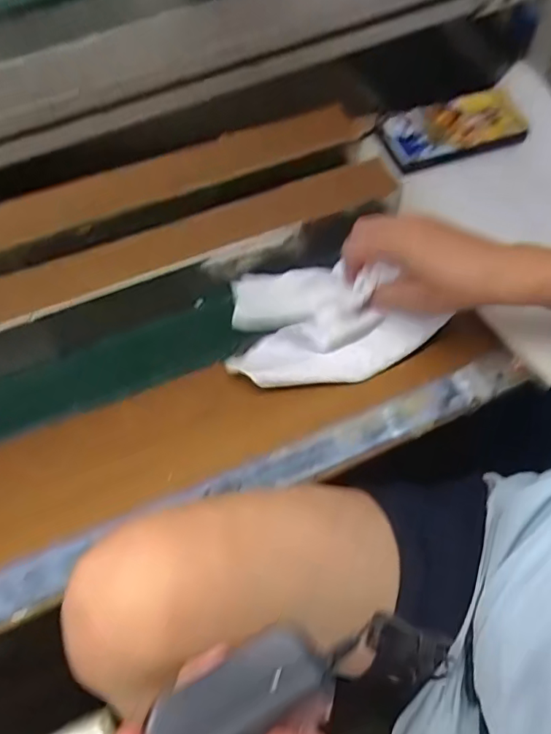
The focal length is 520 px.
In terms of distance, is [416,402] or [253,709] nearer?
[253,709]

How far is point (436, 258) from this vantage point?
1.373 ft

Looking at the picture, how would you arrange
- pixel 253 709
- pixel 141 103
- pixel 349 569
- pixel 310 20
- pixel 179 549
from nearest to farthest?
pixel 253 709
pixel 179 549
pixel 349 569
pixel 141 103
pixel 310 20

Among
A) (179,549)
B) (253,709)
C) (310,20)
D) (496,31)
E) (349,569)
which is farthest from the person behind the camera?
(310,20)

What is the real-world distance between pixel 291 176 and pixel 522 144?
0.270 meters

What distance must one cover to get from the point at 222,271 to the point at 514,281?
261 millimetres

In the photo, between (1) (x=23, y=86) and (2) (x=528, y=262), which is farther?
(1) (x=23, y=86)

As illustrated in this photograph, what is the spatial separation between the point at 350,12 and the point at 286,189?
0.282 meters

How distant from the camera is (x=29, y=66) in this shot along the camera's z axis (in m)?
0.464

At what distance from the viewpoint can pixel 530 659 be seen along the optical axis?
1.018 feet

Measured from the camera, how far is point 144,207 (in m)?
0.497

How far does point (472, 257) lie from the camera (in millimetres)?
410

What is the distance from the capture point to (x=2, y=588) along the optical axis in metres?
0.369

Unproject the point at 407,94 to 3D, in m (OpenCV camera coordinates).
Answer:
(0.170, -0.337, 0.708)

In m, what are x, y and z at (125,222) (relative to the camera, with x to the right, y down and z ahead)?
(-0.129, -0.122, 0.502)

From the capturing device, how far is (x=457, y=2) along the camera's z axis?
53.3cm

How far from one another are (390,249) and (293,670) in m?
0.331

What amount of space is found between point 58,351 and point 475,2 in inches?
19.67

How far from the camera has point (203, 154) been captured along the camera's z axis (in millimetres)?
516

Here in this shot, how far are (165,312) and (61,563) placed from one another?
0.243 meters

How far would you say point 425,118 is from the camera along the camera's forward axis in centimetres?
58.3

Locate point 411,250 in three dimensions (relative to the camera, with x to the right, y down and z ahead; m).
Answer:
(0.109, -0.089, 0.422)
